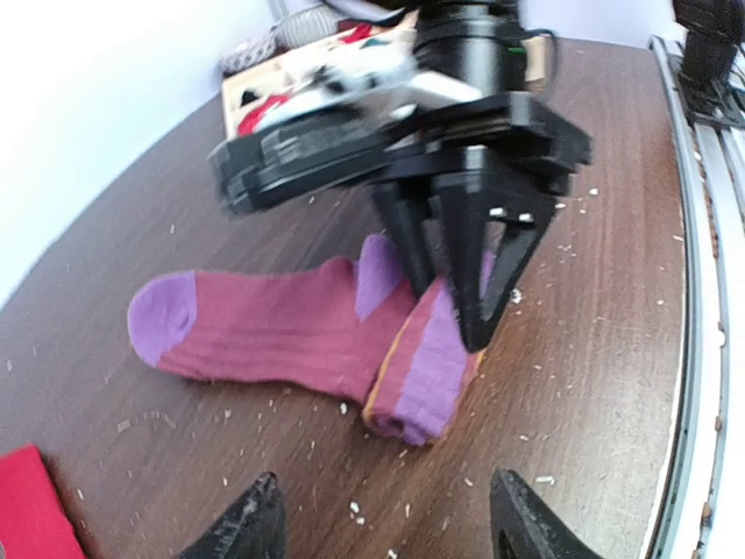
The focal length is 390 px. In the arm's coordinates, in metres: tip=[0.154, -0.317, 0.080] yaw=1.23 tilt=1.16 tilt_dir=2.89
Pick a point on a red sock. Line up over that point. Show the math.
Red sock: at (317, 331)
Spot straight below the gripper: (423, 522)
Offset right in the picture ≈ -0.053 m
Offset up in the picture ≈ 0.101 m
Picture right, in the arm's axes = (cos(yaw), sin(yaw)) = (cos(1.23), sin(1.23)) = (0.334, 0.942)
Picture up, in the arm's axes = (-sin(yaw), cos(yaw)) = (-0.942, 0.334)
Move = offset right * picture right + offset up * picture up = -0.053 * (0.334, 0.942) + 0.101 * (-0.942, 0.334) = (-0.113, -0.016) m
New position = tip + move = (0.154, -0.317) + (-0.113, -0.016) = (0.041, -0.333) m
Length of the move = sqrt((-0.113)^2 + (-0.016)^2) = 0.114 m
Lined up before moving (within 0.02 m)? 0.114 >= 0.02, so no
